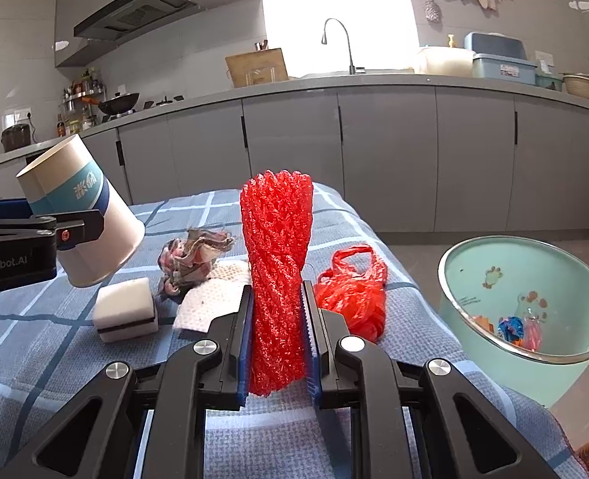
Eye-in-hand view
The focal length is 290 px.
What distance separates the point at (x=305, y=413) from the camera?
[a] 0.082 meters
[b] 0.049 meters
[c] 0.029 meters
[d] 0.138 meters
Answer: [d]
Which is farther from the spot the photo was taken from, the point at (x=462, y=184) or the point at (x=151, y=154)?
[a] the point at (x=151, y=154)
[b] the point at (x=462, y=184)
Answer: [a]
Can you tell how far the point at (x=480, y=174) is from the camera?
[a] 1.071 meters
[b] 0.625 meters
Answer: [a]
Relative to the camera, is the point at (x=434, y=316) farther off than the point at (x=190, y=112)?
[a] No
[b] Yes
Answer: [a]
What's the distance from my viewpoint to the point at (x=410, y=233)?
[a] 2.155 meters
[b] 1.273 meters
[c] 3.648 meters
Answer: [b]
